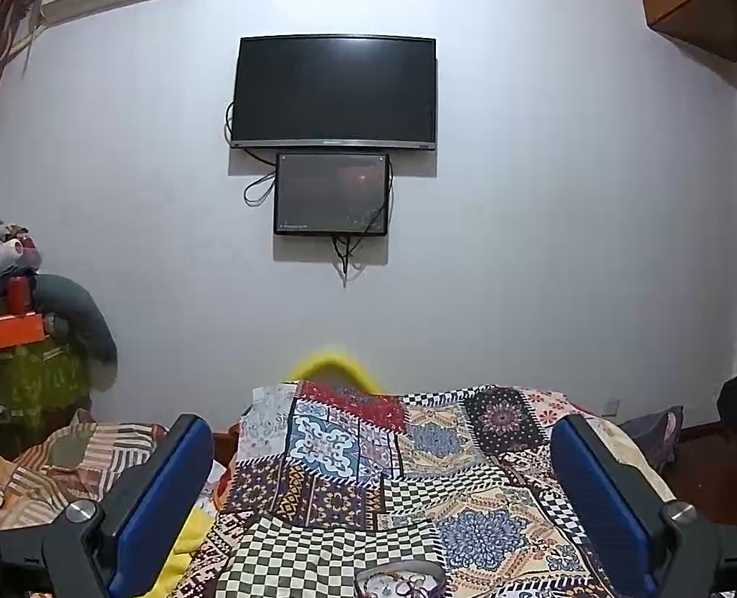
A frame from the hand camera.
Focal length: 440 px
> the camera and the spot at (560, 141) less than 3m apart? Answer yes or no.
yes
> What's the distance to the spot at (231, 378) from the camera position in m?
1.63m
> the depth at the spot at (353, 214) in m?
1.49m
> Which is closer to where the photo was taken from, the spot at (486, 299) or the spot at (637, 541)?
the spot at (637, 541)
